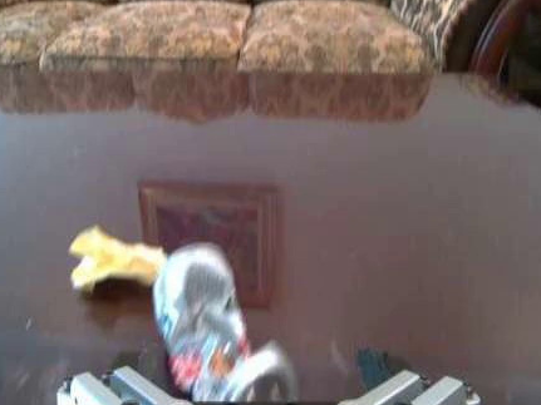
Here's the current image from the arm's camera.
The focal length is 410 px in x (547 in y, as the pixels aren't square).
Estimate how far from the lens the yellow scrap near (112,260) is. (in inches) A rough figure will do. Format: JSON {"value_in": 14}
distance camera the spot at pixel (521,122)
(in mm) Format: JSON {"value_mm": 631}
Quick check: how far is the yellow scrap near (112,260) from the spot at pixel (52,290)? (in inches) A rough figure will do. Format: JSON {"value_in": 2}
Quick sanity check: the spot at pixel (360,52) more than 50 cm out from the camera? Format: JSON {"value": true}
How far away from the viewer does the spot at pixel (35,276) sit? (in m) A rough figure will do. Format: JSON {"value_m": 0.35}
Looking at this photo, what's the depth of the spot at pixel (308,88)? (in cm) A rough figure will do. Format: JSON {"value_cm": 73}
